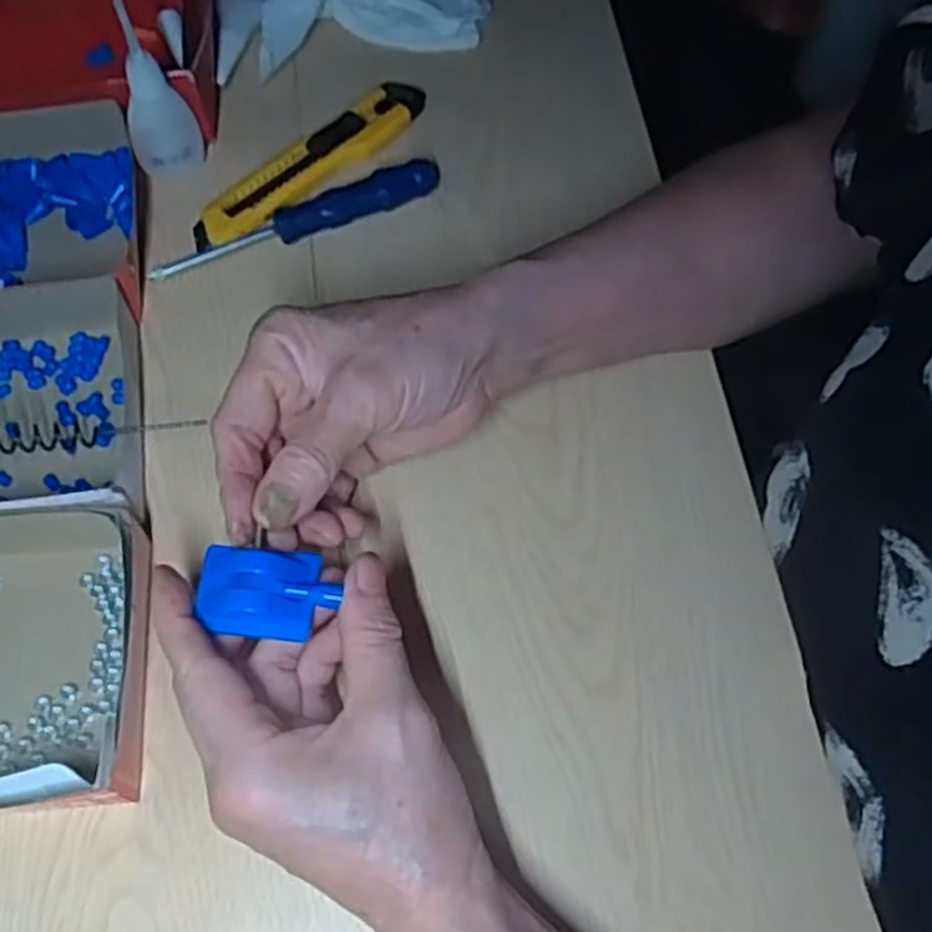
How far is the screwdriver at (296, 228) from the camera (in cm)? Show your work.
Edges: (152, 270), (439, 171)
Real span parallel to the image plane ~ 15.9 cm
Span in the image = sqrt((439 - 152)**2 + (270 - 171)**2) = 304 px
Focal length ~ 860 px
Depth = focal length * real span / span in the image = 860 * 15.9 / 304 = 45.0 cm
